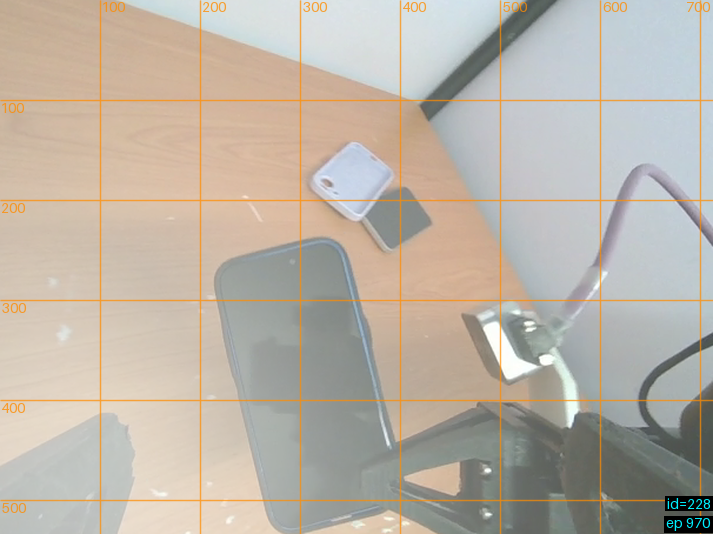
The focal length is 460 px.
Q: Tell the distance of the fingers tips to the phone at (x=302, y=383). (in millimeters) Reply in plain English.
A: The gap between the jaw tips and the phone at (x=302, y=383) is about 156 millimeters.
